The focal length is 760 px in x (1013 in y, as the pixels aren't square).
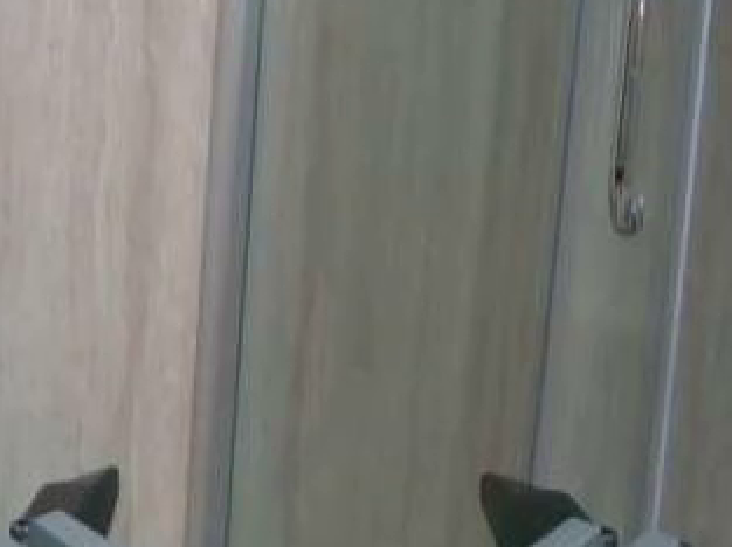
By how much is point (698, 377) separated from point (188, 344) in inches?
29.55

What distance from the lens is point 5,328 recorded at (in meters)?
0.650

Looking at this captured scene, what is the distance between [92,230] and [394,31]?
315 mm

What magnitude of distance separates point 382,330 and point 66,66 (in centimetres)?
34.0

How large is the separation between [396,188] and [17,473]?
0.400m

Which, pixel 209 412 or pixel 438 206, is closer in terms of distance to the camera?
pixel 438 206

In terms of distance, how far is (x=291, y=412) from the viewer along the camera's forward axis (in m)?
0.765

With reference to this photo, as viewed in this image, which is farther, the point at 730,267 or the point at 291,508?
the point at 730,267

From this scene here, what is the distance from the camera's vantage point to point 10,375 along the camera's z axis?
0.659m

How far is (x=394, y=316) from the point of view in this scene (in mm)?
689

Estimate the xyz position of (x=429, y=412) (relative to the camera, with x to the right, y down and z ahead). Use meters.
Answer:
(0.052, 0.087, 0.667)

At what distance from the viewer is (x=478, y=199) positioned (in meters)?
0.635

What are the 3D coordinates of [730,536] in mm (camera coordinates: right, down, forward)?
(539, 293, 1233)

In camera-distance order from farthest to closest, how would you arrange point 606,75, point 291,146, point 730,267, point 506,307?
point 730,267
point 291,146
point 506,307
point 606,75

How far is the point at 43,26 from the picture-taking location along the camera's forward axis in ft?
2.110

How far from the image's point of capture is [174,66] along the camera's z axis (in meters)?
0.749

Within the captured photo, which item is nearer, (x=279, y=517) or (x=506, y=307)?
(x=506, y=307)

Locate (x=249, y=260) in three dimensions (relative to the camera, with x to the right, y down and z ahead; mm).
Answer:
(-123, -12, 789)

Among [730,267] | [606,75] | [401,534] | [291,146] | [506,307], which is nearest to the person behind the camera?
[606,75]

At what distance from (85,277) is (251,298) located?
173 millimetres

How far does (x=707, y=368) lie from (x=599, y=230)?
30.26 inches

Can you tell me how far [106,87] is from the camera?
696 mm

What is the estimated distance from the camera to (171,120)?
75.3cm
